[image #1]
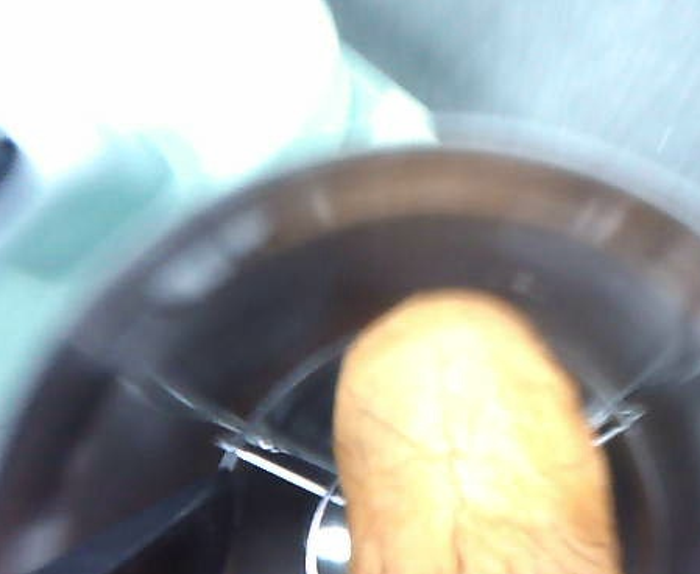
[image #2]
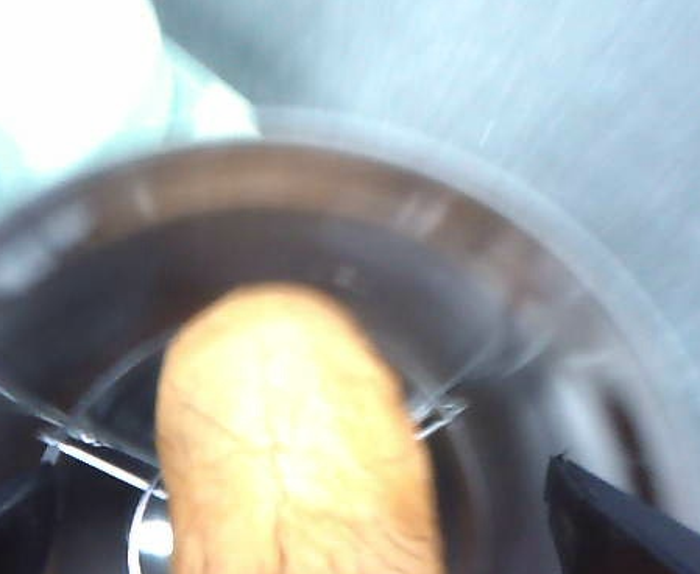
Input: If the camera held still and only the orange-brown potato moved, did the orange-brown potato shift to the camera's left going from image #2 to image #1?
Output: no
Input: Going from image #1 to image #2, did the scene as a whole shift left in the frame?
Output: yes
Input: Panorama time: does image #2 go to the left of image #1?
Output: no
